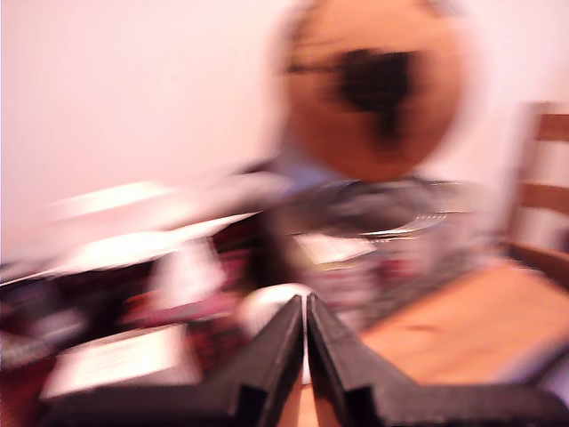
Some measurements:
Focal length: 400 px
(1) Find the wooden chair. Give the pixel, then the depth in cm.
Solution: x=542, y=196, 74.3 cm
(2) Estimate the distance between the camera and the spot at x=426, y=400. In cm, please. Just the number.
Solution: 5.4
